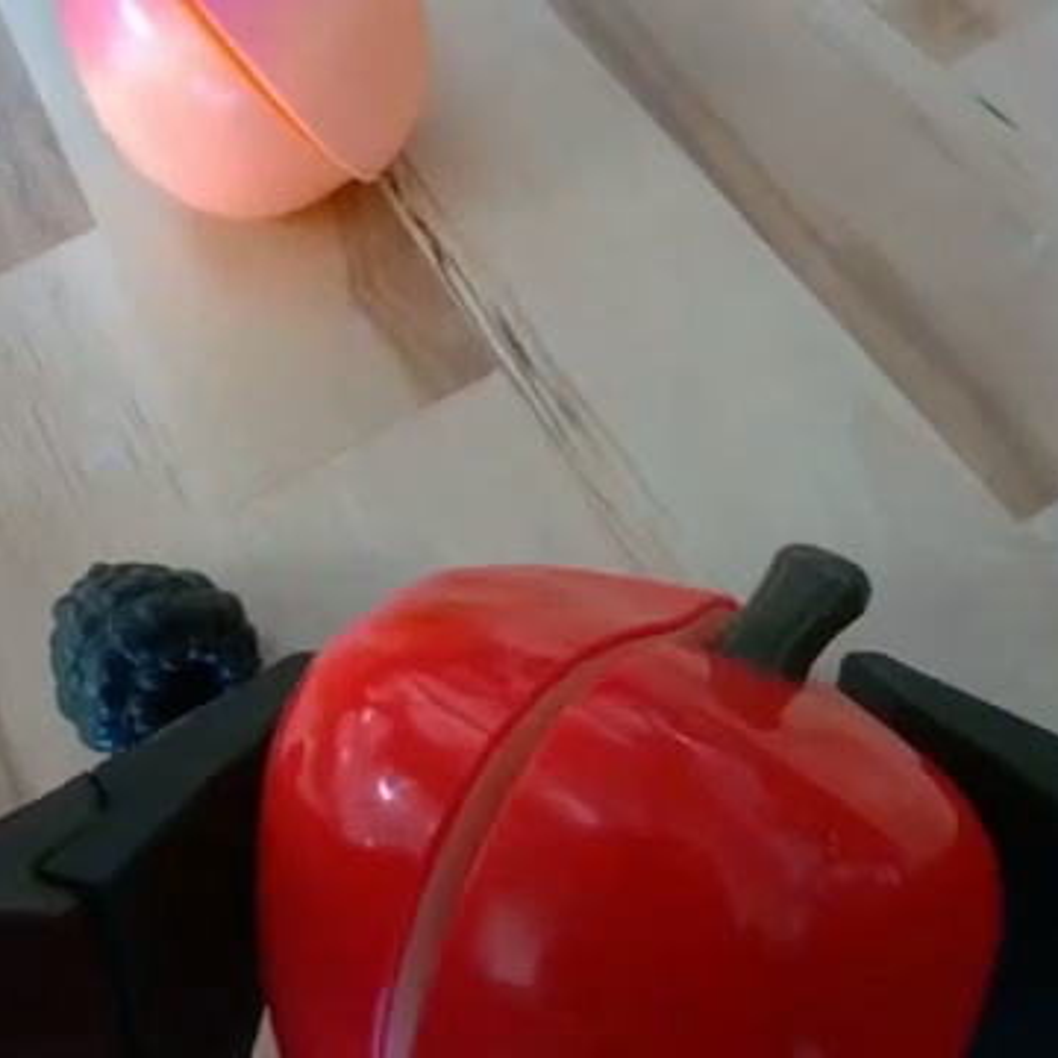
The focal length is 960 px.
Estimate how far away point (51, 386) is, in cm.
14.3
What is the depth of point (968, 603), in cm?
11.3
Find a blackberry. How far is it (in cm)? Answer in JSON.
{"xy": [154, 636], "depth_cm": 10.7}
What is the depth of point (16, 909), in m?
0.051
